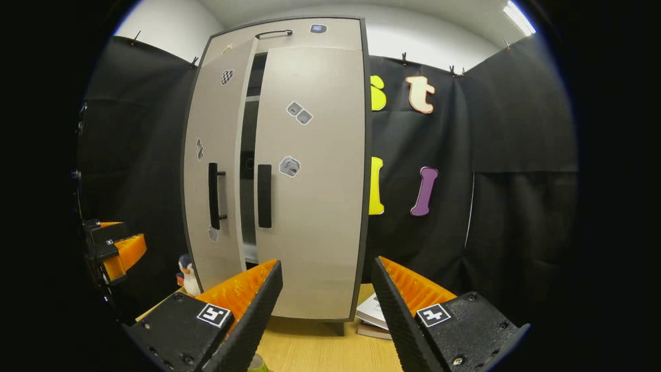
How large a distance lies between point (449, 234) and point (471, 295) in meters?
1.19

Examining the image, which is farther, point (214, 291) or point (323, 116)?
point (323, 116)

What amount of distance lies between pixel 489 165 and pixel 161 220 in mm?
1899

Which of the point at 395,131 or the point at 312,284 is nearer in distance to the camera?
the point at 312,284

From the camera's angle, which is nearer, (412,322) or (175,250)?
(412,322)

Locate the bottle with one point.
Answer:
(259,370)

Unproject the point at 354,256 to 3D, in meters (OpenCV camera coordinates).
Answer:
(0.055, 0.175, 0.418)

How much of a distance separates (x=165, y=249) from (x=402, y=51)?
2.00 metres

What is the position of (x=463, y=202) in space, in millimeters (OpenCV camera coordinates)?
(802, 105, 1011)

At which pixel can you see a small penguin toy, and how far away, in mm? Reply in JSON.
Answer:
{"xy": [187, 268], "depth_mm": 476}

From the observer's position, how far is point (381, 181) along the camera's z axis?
3.252 ft

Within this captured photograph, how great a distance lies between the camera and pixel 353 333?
46.5 centimetres

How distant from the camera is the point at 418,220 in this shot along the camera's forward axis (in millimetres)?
1018

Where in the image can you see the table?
(323, 364)

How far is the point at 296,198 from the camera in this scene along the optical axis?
0.41 metres

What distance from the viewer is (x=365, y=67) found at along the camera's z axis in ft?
1.30

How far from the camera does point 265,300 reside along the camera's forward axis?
101mm

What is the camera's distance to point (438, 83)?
955 mm

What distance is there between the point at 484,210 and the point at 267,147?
120.1 centimetres

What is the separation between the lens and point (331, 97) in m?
0.40
